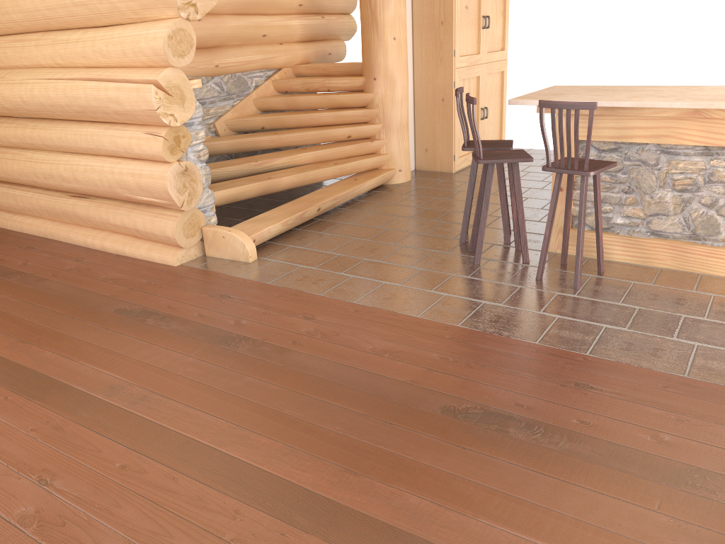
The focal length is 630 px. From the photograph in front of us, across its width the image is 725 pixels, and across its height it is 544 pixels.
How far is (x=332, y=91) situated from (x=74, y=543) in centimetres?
639

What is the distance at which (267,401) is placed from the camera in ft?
11.0

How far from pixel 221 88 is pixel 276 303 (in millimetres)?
3689

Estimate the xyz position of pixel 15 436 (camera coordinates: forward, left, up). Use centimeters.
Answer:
(316, 175, -83)

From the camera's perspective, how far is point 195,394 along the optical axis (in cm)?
345

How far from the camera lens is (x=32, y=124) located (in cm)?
611

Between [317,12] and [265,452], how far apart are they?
6.89 meters

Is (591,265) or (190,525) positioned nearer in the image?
(190,525)

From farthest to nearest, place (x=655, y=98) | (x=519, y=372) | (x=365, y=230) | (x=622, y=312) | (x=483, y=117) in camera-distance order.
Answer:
(x=483, y=117), (x=365, y=230), (x=655, y=98), (x=622, y=312), (x=519, y=372)

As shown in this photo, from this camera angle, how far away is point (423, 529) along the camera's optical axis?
2442 millimetres

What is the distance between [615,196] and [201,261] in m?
3.49

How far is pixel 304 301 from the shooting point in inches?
180

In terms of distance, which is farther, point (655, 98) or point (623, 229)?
point (623, 229)

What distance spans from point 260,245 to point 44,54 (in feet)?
8.51

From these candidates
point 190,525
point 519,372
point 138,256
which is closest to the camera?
point 190,525

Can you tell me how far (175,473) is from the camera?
2.83 meters

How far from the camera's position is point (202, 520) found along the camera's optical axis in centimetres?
255

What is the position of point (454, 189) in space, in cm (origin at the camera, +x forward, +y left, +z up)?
(749, -109, 98)

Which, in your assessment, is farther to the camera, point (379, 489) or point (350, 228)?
point (350, 228)

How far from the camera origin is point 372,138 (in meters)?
7.79

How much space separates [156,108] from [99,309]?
5.31 ft

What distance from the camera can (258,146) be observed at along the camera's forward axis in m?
7.16

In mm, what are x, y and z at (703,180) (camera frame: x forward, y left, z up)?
(4566, -2479, 667)
